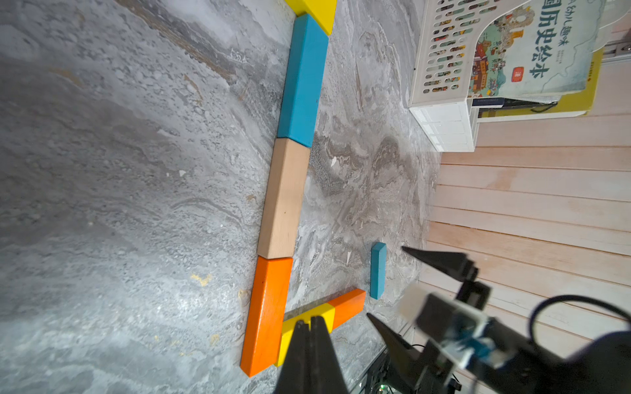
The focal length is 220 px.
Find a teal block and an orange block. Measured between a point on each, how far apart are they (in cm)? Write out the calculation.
Teal block: at (310, 38), depth ≈ 17.4 cm
Orange block: at (270, 289), depth ≈ 17.8 cm
Difference in the image plane ≈ 18.9 cm
Depth difference = 17.8 − 17.4 = 0.4 cm
Straight-line distance = √(difference in the image plane² + depth difference²) = √(18.9² + 0.4²) = 18.9 cm
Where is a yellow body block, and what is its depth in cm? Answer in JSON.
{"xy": [323, 18], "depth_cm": 18.2}
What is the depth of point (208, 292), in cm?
15.2
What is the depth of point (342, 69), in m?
0.24
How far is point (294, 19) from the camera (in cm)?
17.8
